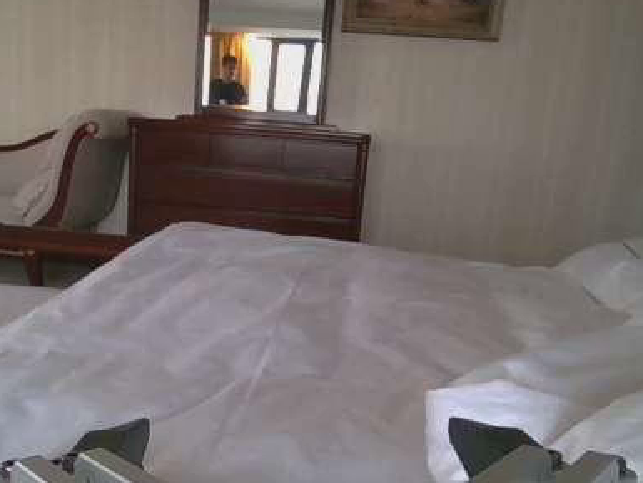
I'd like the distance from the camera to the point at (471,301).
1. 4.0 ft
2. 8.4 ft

1. 4.0 ft

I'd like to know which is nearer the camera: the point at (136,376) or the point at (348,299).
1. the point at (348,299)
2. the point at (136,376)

2. the point at (136,376)

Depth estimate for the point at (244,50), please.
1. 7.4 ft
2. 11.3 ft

2. 11.3 ft

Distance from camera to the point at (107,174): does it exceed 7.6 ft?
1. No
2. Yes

2. Yes

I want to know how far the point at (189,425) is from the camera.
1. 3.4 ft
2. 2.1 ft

2. 2.1 ft

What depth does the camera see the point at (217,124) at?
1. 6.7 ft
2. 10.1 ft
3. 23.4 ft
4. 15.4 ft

2. 10.1 ft

